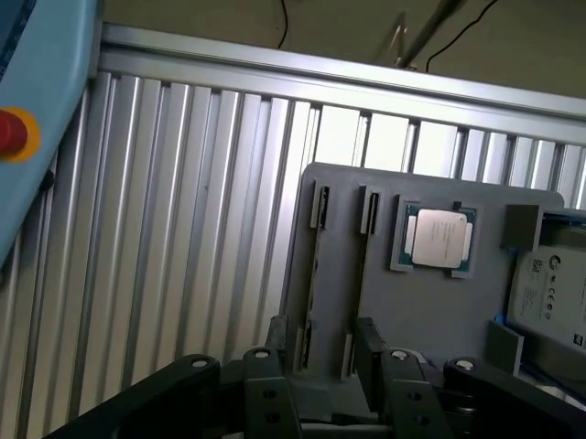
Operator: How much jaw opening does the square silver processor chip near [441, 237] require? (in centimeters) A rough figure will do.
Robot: 4
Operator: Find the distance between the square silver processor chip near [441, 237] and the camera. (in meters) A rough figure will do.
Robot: 0.27
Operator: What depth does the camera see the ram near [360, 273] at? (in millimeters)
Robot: 281
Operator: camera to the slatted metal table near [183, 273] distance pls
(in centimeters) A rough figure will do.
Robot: 29
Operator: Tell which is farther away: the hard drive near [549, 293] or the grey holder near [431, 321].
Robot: grey holder
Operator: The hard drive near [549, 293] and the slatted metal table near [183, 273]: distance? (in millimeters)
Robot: 264
